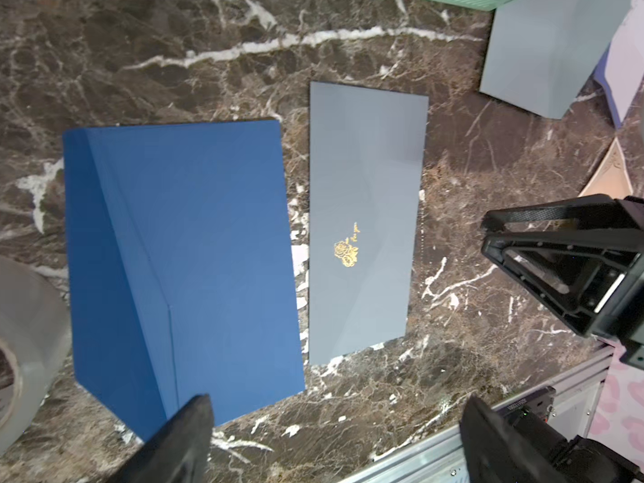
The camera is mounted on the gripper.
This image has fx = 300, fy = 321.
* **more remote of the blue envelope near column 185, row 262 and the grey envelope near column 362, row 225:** the grey envelope
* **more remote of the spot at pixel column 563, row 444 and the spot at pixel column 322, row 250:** the spot at pixel column 563, row 444
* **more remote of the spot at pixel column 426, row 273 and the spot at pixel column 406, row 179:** the spot at pixel column 426, row 273
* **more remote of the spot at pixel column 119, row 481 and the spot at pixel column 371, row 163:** the spot at pixel column 371, row 163
